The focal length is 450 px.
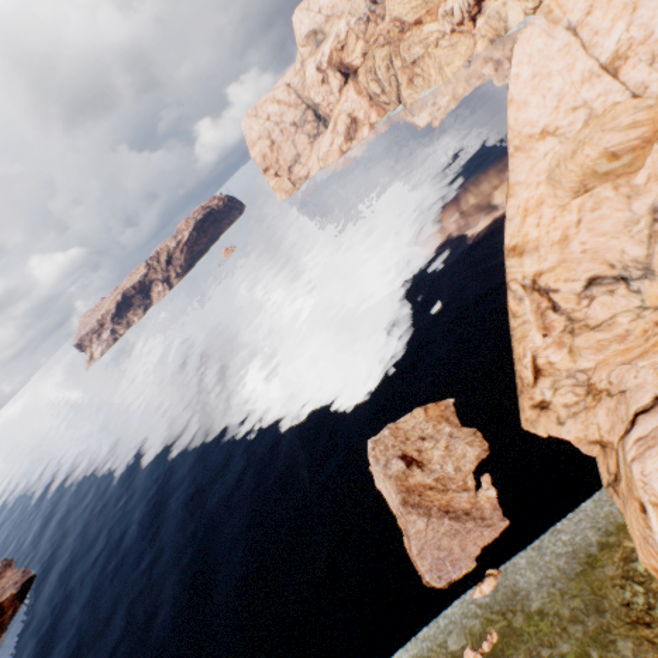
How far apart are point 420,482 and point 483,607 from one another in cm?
901

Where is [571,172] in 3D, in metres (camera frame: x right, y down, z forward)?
(13.73, -8.84, 25.52)

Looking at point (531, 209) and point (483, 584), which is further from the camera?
point (531, 209)

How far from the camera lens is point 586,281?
28707 mm

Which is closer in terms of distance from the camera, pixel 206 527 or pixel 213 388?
pixel 206 527

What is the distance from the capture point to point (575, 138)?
25392 mm

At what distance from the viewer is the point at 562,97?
25.3 meters

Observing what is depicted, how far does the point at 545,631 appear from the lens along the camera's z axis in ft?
67.8

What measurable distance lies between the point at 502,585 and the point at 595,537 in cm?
559

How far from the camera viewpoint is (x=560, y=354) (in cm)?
2837

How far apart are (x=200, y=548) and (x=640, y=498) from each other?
41468mm

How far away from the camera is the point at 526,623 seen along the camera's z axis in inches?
853

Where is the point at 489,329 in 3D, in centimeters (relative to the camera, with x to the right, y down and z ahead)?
(1429, 1, 3999)

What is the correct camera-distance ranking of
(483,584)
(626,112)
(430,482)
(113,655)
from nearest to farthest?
(626,112)
(483,584)
(430,482)
(113,655)

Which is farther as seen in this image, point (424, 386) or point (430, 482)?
point (424, 386)

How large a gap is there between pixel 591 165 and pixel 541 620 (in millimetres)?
23258

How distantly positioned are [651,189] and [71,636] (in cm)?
6979

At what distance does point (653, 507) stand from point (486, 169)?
5420 cm

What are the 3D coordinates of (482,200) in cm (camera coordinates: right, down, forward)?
(1960, -1632, 5750)

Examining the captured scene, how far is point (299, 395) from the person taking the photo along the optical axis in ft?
180

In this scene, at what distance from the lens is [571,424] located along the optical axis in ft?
91.4

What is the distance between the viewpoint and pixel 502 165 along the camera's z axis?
60.6 m

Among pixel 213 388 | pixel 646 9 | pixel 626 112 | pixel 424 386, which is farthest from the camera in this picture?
pixel 213 388
